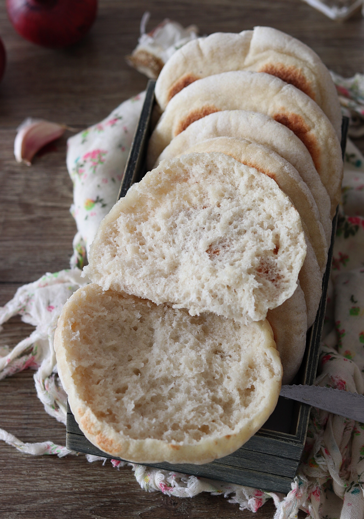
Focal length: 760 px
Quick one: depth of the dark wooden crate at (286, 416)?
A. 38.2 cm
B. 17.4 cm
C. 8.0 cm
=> A. 38.2 cm
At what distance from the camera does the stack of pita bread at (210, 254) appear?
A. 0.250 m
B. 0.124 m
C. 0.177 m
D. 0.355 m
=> D. 0.355 m
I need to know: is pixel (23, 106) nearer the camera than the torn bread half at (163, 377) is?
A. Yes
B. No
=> B. No
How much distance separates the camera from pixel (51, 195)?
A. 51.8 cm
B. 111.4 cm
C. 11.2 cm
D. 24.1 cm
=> A. 51.8 cm
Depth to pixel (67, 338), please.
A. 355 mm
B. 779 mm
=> A. 355 mm
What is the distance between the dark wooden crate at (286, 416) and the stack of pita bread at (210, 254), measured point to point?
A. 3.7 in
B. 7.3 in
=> A. 3.7 in
